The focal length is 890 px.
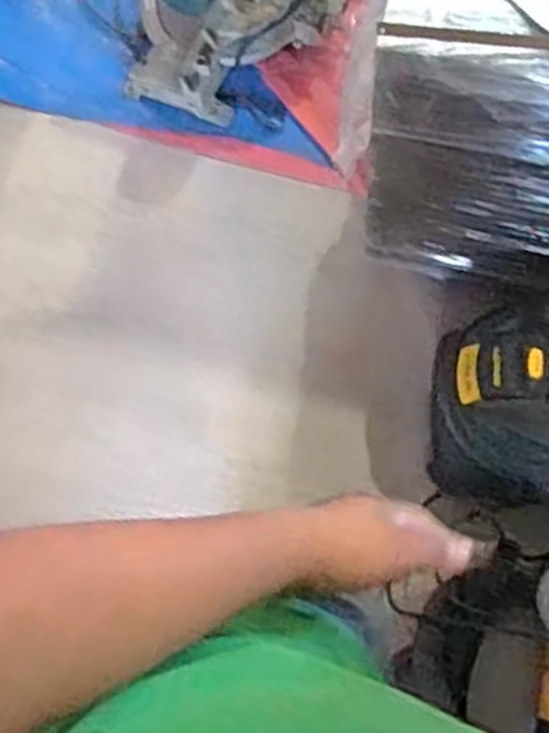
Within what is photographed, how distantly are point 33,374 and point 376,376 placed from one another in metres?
0.63

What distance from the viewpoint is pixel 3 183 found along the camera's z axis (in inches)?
64.85

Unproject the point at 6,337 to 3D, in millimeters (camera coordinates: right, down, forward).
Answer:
(-487, -59, 1672)

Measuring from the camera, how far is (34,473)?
1.64 m

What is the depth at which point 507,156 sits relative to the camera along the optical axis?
3.073 ft

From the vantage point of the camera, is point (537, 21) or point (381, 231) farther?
point (381, 231)

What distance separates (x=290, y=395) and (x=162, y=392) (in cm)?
25.0

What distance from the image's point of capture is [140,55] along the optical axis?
1.65 metres

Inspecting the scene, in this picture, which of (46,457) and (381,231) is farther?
(46,457)

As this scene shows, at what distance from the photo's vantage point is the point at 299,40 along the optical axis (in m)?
1.55

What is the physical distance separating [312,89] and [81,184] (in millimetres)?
462

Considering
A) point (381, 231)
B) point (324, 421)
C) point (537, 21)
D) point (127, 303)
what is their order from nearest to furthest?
point (537, 21)
point (381, 231)
point (324, 421)
point (127, 303)

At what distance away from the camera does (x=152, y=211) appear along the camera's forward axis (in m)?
1.63

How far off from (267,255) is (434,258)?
13.75 inches

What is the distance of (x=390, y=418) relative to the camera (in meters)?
1.45

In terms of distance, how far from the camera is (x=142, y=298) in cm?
164.0

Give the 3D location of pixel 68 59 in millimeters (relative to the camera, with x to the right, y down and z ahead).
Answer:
(-396, -583, 1649)

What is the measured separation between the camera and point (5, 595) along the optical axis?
43.1cm

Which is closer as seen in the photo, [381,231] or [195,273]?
[381,231]

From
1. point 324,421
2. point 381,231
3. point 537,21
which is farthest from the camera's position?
point 324,421

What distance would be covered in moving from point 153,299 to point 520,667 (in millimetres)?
830

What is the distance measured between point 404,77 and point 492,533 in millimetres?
725

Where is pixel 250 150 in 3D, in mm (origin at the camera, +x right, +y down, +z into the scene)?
(-44, -393, 1595)
